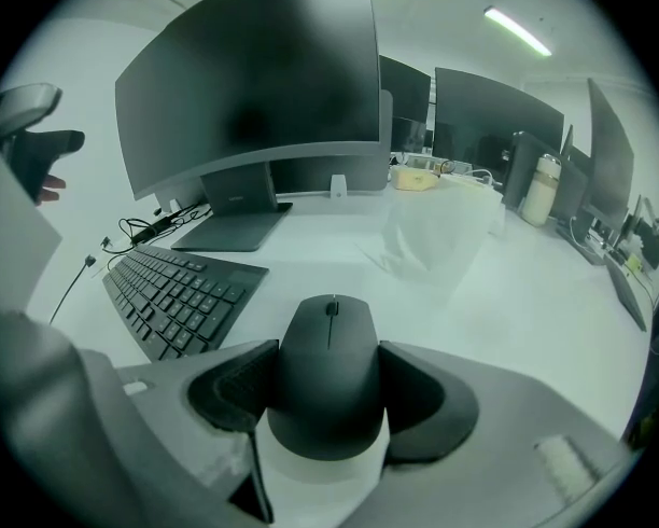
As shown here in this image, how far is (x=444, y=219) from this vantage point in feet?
0.459

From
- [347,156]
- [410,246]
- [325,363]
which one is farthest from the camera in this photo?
[347,156]

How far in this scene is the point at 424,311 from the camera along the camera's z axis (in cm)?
13.4

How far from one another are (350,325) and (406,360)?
0.145 ft

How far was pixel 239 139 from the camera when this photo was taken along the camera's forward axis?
17.2 cm

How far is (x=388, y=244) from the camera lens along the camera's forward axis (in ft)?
0.690

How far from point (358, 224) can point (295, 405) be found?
0.254m

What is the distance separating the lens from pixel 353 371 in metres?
0.084

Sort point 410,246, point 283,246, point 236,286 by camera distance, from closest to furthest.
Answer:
point 236,286
point 410,246
point 283,246

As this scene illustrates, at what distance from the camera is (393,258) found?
193mm

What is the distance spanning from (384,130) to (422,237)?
0.136 metres

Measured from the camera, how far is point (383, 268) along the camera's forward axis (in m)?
0.180

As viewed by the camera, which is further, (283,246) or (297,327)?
(283,246)

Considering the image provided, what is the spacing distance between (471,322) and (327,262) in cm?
16.3

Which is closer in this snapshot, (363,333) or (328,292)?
(363,333)

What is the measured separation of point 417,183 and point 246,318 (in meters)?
0.524

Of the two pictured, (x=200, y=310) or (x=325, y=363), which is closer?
(x=325, y=363)

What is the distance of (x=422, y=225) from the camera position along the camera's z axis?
0.514ft

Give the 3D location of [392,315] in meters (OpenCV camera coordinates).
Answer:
(0.055, 0.045, 0.134)

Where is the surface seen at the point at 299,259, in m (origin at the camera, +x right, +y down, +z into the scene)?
(-0.037, -0.006, 0.201)

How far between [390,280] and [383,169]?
0.308 m

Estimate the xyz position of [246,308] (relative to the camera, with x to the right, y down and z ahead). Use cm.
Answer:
(-8.0, 4.3, 14.3)

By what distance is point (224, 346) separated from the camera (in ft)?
0.368
